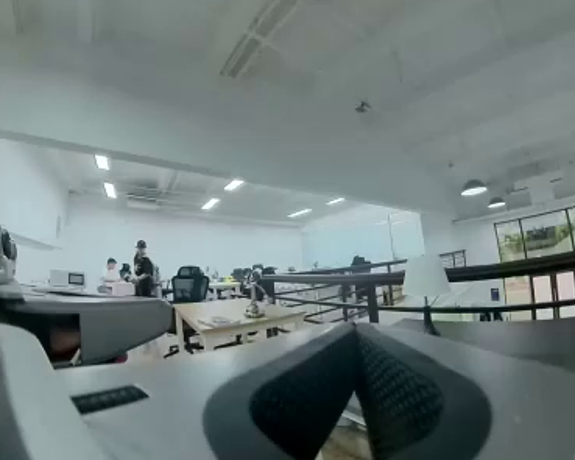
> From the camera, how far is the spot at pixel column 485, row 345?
65.6 cm
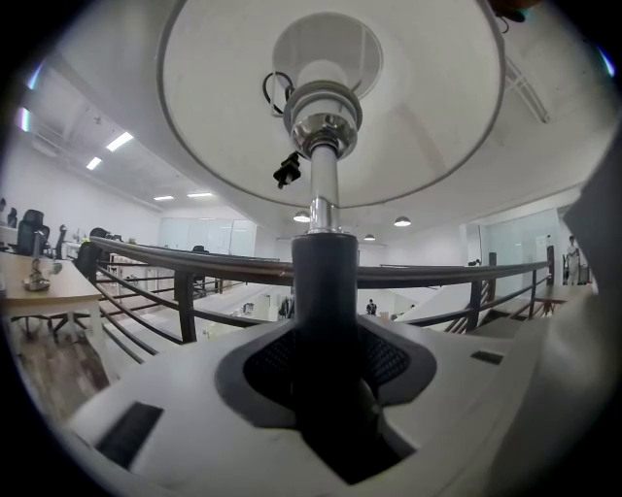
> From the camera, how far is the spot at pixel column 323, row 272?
8.4 cm
